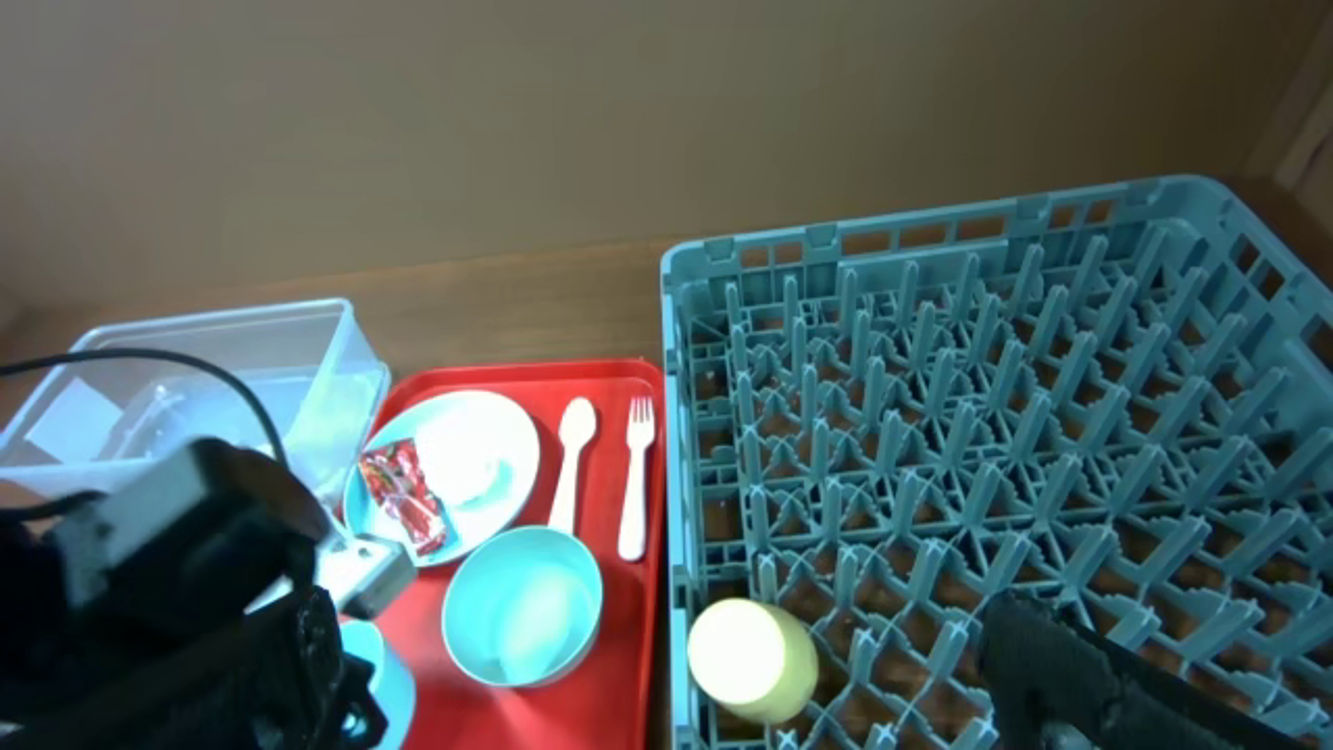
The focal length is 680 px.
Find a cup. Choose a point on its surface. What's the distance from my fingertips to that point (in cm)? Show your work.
Where the fingertips would meet: pixel (658, 621), depth ≈ 9.5 cm
Cup: pixel (752, 646), depth ≈ 38.2 cm
Forward = object depth − fingertip depth = 38.2 − 9.5 = 28.7 cm
Right of the fingertips ≈ 5.3 cm
Down from the fingertips ≈ 12.0 cm
Total distance = √(forward² + right² + down²) = √(28.7² + 5.3² + 12.0²) = 31.6 cm
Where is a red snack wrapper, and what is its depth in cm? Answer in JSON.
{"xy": [390, 465], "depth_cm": 62.6}
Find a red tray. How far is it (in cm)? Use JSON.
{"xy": [575, 715], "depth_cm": 47.2}
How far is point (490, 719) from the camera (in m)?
0.479
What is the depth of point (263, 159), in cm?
75.4
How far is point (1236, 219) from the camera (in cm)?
55.6
